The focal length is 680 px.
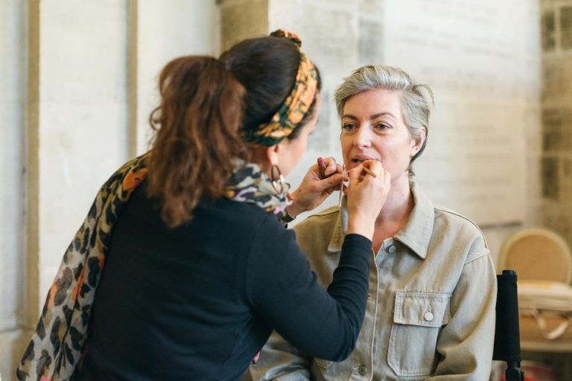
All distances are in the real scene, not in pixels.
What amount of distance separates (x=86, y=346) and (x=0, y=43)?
1436 millimetres

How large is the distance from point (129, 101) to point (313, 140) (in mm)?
777

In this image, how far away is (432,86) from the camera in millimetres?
3637

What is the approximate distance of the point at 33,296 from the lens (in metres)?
2.46

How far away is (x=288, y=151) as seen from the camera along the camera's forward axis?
1343 mm

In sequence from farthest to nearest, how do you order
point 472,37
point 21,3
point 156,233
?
point 472,37 > point 21,3 > point 156,233

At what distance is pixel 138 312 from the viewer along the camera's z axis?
123 centimetres

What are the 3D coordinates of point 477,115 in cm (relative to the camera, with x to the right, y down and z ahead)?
(110, -43, 388)

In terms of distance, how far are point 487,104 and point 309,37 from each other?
1577 mm

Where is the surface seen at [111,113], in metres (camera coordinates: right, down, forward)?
(-0.66, -0.29, 2.56)

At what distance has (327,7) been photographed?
2830 mm

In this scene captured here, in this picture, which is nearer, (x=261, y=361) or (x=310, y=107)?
(x=310, y=107)

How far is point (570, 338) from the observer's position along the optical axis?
121 inches

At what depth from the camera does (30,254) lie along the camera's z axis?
247cm

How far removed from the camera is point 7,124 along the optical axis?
243cm

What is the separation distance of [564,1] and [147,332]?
3.70 meters

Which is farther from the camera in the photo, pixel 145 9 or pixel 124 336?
pixel 145 9

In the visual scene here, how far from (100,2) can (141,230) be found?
1533 mm

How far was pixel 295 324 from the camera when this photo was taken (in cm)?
122

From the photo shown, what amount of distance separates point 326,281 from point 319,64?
4.19 ft

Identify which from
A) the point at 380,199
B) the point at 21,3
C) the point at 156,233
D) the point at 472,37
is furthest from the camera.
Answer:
the point at 472,37

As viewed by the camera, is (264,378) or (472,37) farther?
(472,37)

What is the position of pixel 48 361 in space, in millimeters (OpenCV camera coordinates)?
(-513, 369, 1459)
